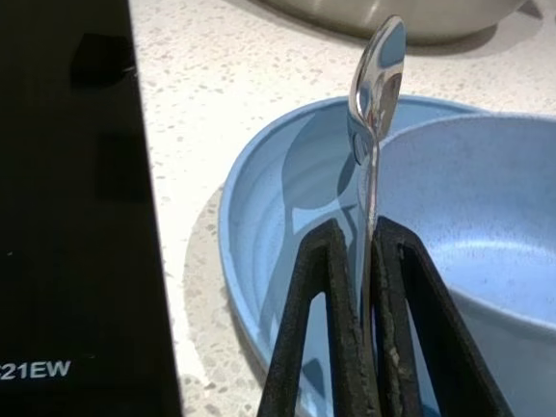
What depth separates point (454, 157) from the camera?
22.3 centimetres

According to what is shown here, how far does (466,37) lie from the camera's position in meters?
0.429

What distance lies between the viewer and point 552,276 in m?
0.225

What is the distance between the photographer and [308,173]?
0.247 m

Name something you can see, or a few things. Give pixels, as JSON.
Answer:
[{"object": "speckled tabletop", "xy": [222, 74]}, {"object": "silver spoon", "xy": [372, 103]}]

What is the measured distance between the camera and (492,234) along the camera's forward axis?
23.5 cm

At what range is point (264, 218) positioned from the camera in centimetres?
22.0

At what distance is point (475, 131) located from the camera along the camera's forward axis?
0.222 metres

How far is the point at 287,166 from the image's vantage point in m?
0.238
